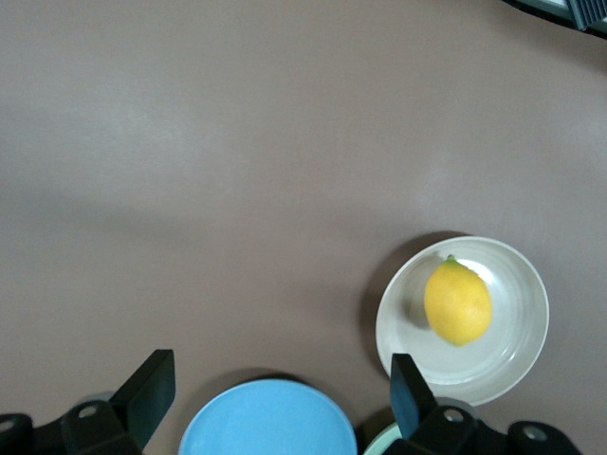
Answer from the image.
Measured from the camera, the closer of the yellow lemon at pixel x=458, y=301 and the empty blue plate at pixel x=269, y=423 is the yellow lemon.
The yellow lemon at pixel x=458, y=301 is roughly 7 cm across.
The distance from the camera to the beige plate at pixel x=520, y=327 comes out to 42 cm.
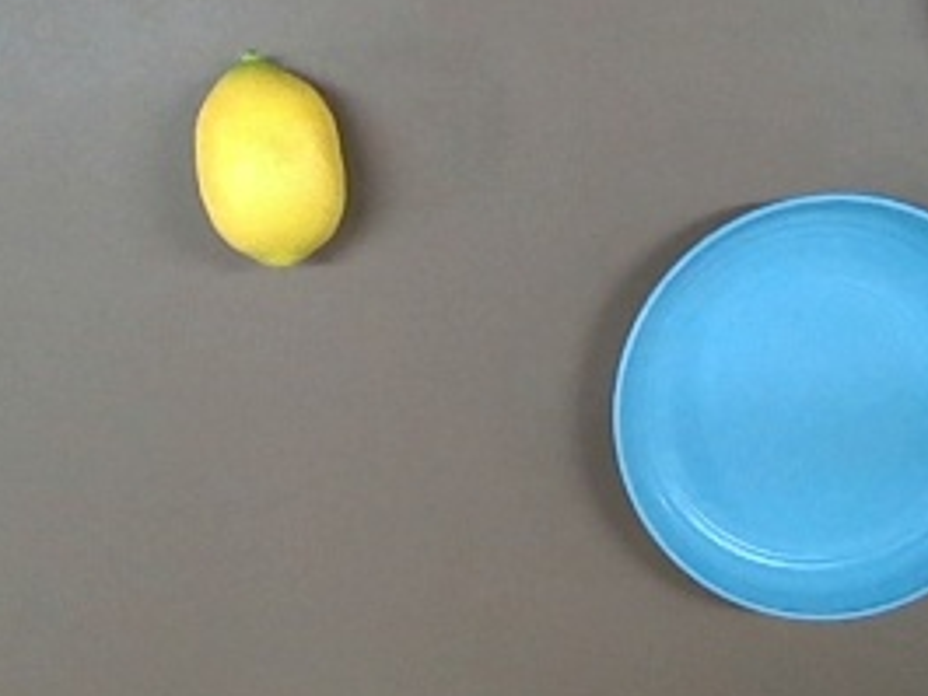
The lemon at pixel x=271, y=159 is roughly 6 cm across.
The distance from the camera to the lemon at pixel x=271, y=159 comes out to 56 cm.
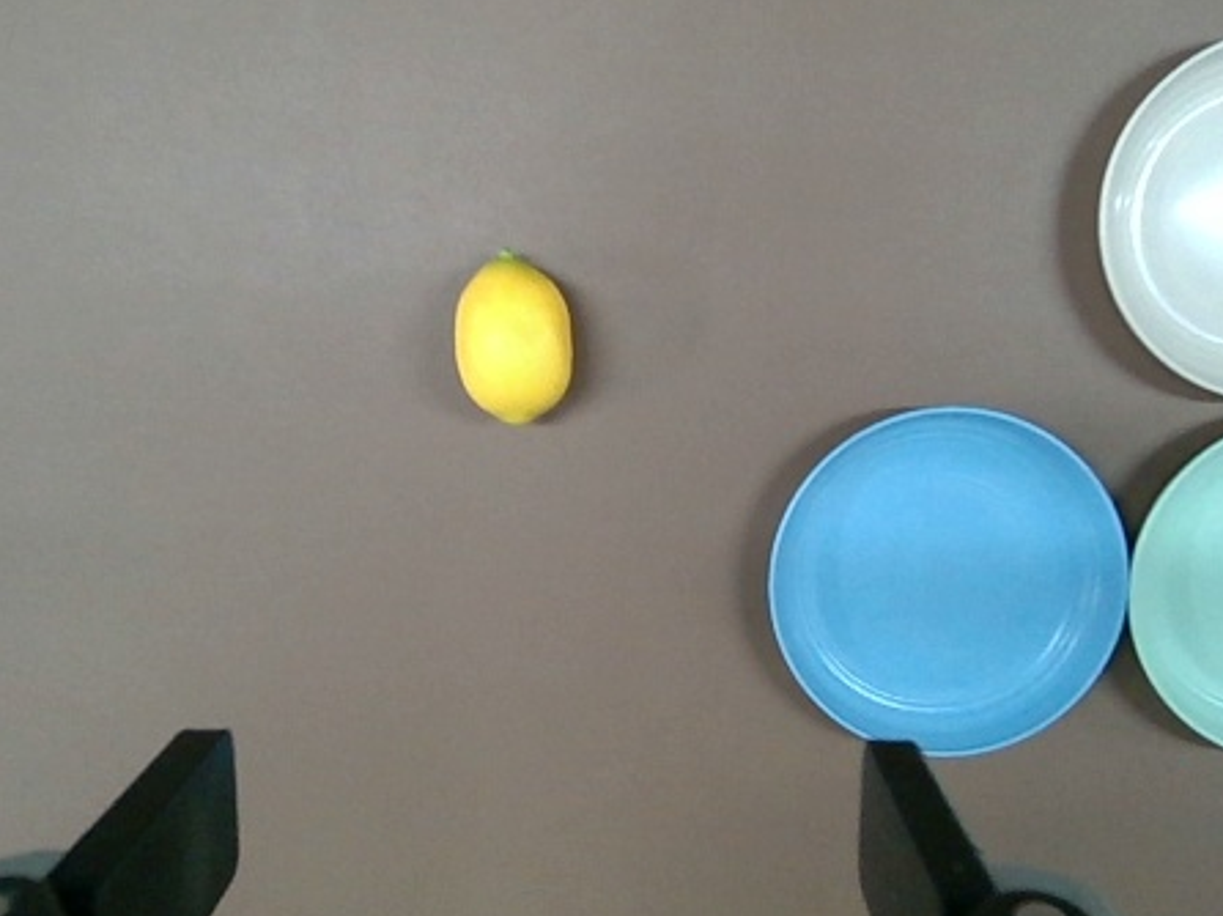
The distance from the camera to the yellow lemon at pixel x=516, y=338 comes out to 55 cm.
